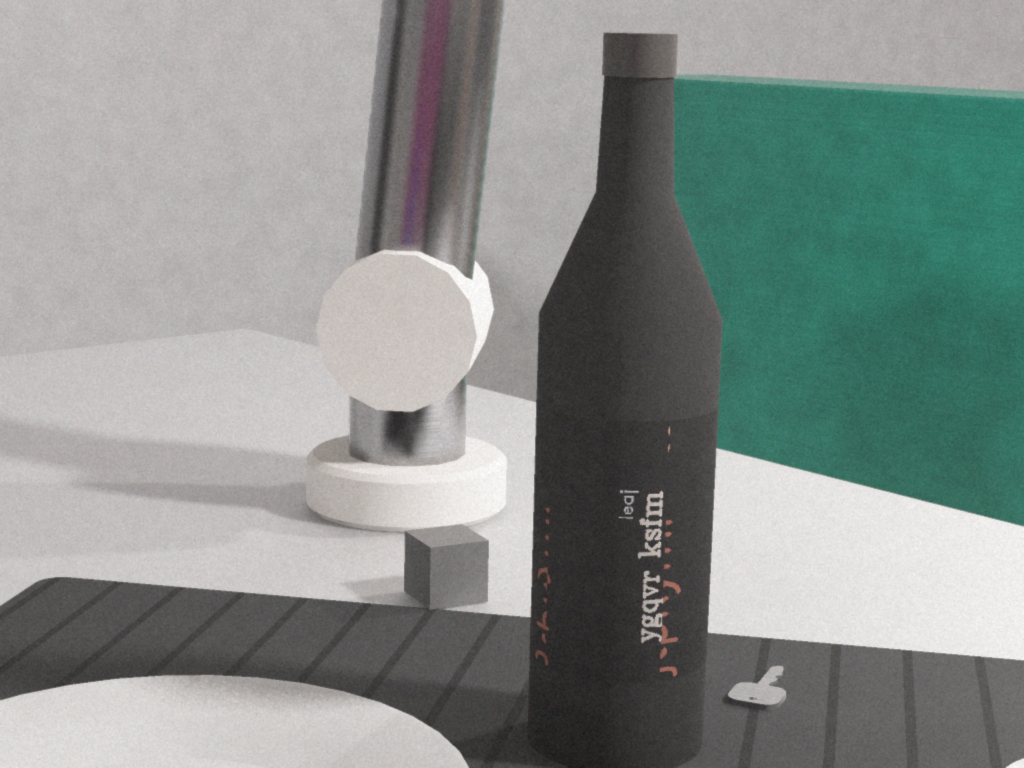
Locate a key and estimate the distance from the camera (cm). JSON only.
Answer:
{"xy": [760, 692], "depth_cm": 83.5}

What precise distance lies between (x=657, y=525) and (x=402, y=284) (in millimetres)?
379

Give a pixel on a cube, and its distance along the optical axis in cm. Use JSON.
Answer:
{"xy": [446, 566], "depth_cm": 94.8}

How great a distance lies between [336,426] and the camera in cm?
136.3

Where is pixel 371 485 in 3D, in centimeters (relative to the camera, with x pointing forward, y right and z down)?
(108.4, -8.4, 6.1)

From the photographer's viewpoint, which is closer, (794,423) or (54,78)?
(794,423)

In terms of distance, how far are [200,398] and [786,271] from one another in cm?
151.1

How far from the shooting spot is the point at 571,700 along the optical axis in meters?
0.749

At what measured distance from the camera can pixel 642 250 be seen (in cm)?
71.8

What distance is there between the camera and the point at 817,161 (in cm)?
271.9

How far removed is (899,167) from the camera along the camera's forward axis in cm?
261.0

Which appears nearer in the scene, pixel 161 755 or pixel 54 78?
pixel 161 755

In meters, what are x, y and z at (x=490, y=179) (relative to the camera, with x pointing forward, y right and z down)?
(4.619, -0.055, -0.523)

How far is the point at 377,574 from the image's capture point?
1.008 meters

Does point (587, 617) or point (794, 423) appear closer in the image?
point (587, 617)

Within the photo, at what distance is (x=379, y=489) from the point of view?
108.4 centimetres

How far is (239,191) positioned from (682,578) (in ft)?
12.114

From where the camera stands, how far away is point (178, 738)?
29.71 inches

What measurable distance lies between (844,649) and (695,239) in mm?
2056
